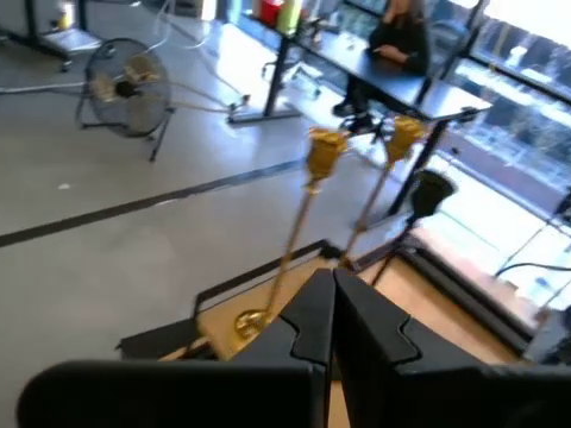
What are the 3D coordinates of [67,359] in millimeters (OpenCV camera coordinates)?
(-732, 489, 1292)

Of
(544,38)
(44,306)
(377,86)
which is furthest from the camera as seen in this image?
(544,38)

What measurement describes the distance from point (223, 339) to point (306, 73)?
4003 millimetres

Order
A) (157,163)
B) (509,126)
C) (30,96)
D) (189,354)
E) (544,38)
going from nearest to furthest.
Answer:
(189,354), (157,163), (30,96), (544,38), (509,126)

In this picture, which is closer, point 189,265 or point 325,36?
point 189,265

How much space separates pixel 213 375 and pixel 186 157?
8.228ft

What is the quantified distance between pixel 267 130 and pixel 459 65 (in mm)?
1782

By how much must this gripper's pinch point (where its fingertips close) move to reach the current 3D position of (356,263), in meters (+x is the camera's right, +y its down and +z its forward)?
(0.127, 0.077, 0.646)

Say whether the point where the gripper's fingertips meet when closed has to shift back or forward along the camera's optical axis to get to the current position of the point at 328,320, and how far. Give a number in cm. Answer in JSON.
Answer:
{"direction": "back", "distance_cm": 3.7}

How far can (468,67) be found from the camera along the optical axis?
3.236 m

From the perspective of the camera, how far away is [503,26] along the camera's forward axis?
9.815 ft

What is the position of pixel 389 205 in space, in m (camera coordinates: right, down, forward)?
(0.711, -0.061, 2.613)

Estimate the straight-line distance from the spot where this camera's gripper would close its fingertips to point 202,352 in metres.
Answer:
0.457

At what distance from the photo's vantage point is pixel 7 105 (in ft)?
7.738

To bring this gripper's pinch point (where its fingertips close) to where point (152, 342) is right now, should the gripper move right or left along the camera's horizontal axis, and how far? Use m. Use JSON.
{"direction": "left", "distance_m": 0.320}

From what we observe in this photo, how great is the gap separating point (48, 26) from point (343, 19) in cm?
258.4

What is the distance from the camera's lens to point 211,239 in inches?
75.86

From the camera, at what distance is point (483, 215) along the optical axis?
9.221 feet

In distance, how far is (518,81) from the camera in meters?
3.001

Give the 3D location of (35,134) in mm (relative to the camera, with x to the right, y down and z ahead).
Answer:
(-1423, -450, 2204)

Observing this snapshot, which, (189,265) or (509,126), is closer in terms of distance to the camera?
(189,265)

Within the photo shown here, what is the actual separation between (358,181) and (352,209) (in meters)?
0.399

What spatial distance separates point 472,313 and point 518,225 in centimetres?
252.3

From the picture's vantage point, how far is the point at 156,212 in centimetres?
197.9

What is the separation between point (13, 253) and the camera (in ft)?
5.124

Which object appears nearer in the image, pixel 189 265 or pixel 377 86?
pixel 189 265

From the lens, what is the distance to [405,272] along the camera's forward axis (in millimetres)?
790
